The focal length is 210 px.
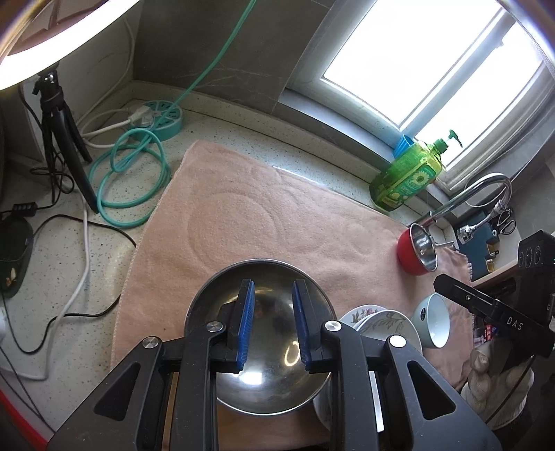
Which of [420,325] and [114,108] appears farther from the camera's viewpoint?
[114,108]

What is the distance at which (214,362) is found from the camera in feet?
0.206

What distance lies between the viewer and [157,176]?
298mm

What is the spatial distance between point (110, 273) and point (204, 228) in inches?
5.59

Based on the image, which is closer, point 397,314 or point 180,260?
point 180,260

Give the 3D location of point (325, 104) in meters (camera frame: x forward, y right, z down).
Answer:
(0.478, 0.135, -0.331)

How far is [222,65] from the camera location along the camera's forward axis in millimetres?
322

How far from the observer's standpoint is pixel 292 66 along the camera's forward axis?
12.55 inches

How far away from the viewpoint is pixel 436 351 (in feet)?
1.060

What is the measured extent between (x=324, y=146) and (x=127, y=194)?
1.374 ft

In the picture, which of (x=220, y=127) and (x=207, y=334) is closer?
(x=207, y=334)

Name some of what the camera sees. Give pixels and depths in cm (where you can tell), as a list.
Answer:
- steel bowl (264,375)
- pink towel (243,215): 28.7 cm
- coiled teal cable (132,180)

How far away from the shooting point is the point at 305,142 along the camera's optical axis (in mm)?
460

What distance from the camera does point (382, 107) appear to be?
0.484 m

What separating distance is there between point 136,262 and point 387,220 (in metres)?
0.476

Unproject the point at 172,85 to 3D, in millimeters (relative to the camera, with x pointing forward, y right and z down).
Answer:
(354, -224, -321)

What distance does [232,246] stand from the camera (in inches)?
10.19

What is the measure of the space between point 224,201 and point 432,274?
52.1 centimetres
